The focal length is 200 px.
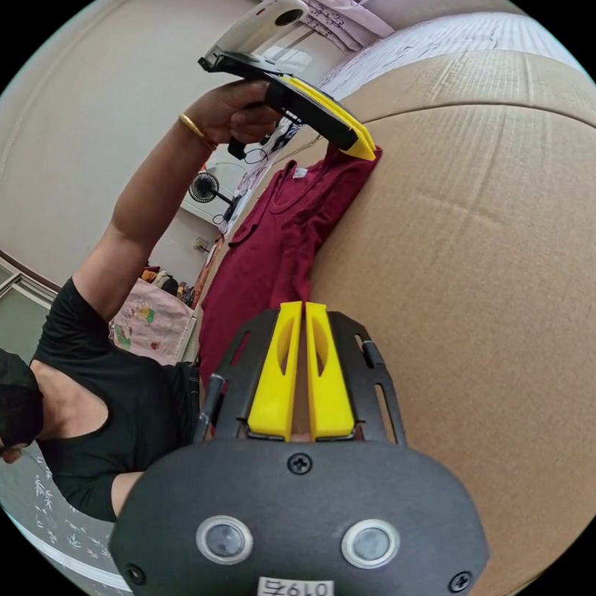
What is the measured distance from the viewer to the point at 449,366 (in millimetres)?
293

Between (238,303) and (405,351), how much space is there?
106.9 centimetres

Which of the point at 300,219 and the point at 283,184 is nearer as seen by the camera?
the point at 300,219

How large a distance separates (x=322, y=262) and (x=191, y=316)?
186.31 inches

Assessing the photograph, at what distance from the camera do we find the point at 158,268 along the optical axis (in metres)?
4.888

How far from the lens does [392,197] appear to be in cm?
55.7

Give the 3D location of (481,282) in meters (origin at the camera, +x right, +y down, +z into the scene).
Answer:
(0.348, -0.035, 0.291)

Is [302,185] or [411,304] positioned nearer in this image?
[411,304]

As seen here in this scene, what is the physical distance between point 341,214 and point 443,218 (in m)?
0.406

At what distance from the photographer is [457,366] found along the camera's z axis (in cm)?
28.1

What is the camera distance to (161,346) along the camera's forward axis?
464.2 centimetres

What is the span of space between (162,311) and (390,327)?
17.574 feet

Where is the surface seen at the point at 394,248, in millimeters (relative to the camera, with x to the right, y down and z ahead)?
(255, -135, 497)

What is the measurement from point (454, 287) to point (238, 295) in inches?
47.22

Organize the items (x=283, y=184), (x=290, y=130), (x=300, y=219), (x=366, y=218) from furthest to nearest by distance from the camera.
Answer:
(x=290, y=130) > (x=283, y=184) > (x=300, y=219) > (x=366, y=218)

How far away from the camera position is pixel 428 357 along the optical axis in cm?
33.3

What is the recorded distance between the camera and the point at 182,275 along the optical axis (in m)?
5.562

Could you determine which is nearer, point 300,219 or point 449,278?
point 449,278

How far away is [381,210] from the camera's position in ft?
1.906

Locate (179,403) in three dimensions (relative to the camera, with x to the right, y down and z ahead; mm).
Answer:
(-1026, 886, 1423)

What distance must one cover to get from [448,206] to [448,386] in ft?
1.366

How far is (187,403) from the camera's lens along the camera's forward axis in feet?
4.854

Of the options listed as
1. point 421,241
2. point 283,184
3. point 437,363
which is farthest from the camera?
point 283,184
